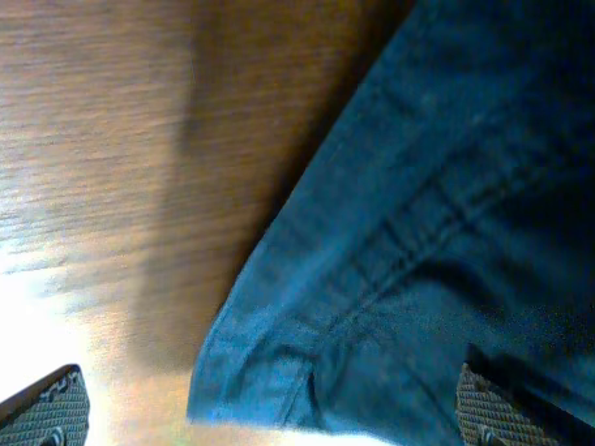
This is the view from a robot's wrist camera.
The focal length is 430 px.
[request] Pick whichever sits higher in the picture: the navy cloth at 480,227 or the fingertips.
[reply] the navy cloth at 480,227
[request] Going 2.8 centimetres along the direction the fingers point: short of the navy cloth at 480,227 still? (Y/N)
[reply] Y
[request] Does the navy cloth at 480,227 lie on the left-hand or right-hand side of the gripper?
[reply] right
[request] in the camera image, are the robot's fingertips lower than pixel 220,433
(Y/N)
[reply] N
